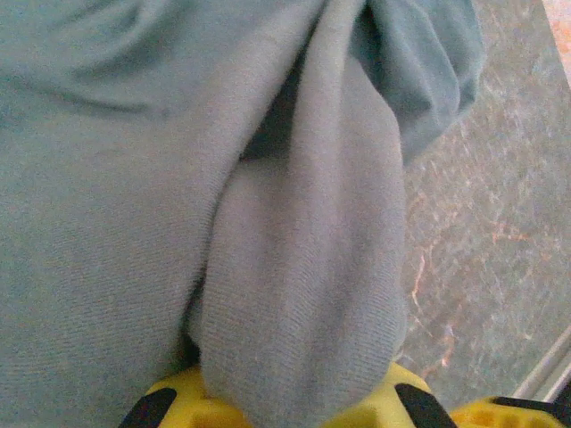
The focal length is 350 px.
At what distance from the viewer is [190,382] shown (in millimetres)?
80

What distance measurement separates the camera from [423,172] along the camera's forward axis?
29.2 centimetres

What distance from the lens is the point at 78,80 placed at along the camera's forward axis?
0.177 meters

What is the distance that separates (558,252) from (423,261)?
0.205 m

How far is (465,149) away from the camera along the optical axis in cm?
31.8

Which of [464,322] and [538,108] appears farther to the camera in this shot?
[538,108]

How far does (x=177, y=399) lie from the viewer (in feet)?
0.238

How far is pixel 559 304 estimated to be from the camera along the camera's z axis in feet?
1.208

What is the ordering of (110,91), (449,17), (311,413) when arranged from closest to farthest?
(311,413) → (110,91) → (449,17)

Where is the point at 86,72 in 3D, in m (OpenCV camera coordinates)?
(-0.100, -0.073, 0.178)

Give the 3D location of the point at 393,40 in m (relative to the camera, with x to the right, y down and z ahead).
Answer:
(0.070, -0.109, 0.217)

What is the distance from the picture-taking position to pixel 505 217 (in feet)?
1.107

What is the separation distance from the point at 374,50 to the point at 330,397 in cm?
21.4

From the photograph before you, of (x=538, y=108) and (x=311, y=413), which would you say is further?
(x=538, y=108)

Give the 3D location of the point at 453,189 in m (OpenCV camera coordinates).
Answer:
(0.152, -0.022, 0.307)

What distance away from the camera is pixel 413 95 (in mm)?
220

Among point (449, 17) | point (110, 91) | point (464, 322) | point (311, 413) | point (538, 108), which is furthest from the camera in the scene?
point (538, 108)

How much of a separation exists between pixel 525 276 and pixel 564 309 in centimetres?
7.8

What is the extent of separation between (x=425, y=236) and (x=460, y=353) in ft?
0.349

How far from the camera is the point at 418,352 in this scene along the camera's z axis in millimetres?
275

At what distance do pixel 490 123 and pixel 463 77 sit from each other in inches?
3.53

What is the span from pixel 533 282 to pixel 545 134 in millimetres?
163
